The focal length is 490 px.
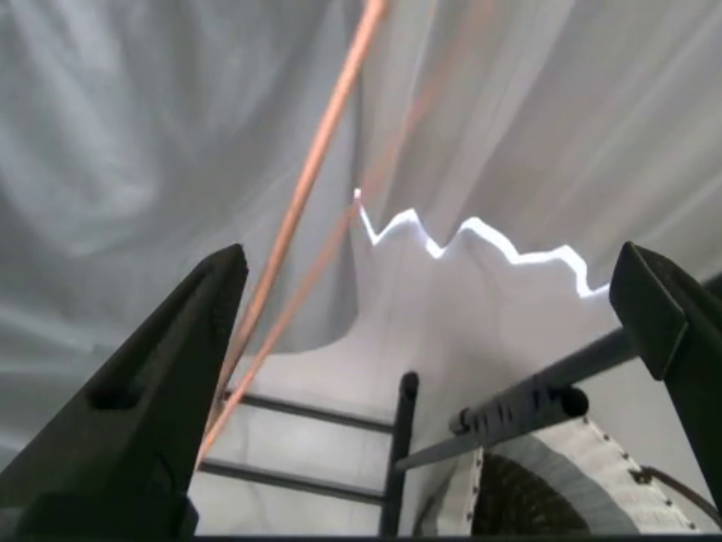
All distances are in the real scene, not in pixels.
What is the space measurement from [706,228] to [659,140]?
0.990 feet

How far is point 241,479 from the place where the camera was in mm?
989

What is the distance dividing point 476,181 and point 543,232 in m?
0.300

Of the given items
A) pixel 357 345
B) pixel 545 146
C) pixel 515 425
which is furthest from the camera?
pixel 357 345

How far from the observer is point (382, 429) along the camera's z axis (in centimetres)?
105.1

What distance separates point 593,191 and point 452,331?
1.489ft

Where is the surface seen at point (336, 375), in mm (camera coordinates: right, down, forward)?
(-53, 234, 1096)

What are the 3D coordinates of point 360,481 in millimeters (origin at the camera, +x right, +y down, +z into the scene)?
(0, 436, 1008)

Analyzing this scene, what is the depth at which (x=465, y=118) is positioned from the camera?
891 millimetres

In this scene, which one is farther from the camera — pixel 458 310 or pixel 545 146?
pixel 458 310

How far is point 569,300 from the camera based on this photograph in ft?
4.127

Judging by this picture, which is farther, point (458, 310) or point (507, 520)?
point (458, 310)

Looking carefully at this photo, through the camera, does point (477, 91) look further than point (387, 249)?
No

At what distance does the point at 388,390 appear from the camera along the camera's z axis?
1.092 metres

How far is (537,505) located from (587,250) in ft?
2.079

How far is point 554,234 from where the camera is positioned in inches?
46.66

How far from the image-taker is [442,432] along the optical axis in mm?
1065

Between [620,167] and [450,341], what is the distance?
21.04 inches

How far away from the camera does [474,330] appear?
118.5cm

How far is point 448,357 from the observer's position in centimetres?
114.5

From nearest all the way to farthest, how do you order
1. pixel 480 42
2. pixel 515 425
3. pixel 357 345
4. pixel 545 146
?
pixel 515 425, pixel 480 42, pixel 545 146, pixel 357 345

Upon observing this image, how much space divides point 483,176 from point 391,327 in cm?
41.0

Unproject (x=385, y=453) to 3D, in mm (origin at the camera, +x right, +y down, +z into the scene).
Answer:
(55, 391, 1036)
